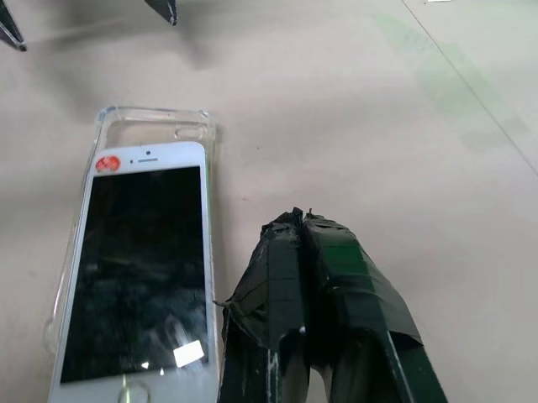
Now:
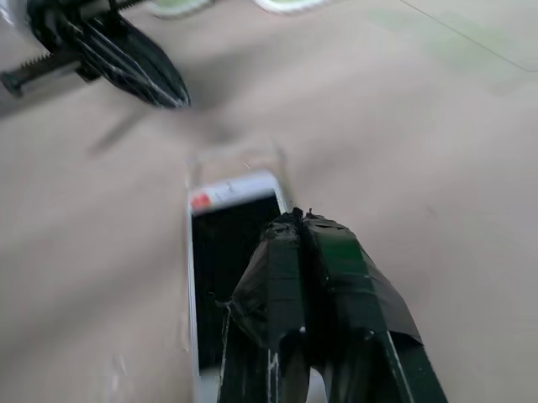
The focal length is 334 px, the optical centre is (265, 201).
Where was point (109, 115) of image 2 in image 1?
[41, 32]
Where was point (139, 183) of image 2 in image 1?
[45, 122]
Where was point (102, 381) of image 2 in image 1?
out of view
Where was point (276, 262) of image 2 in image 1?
on the gripper
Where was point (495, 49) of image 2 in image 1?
[478, 103]
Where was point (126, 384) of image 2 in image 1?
out of view
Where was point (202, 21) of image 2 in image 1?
out of view
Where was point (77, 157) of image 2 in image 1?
out of view
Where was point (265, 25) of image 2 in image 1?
out of view
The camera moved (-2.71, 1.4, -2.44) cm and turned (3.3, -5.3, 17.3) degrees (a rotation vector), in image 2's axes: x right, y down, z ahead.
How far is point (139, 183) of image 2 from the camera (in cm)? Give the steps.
In image 1: (45, 122)
Lens distortion: small
Corrected for the turn = (45, 122) rotated by (-3.3, 5.3, -17.3) degrees = (78, 206)
Shift in x = 78 - 139 = -61 px
Pixels from centre = 78 - 265 = -187 px
Depth = (focal length * move right - pixels from centre * move ahead) / shift = (334 * (-2.71) - (-187) * (-2.44)) / (-61) = (-905.14 - 456.28) / (-61) = -1361.42 / (-61) = 22.3 cm
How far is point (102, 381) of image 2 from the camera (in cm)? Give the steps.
In image 1: out of view, so can't triangulate
Estimated depth ~ 15.4 cm
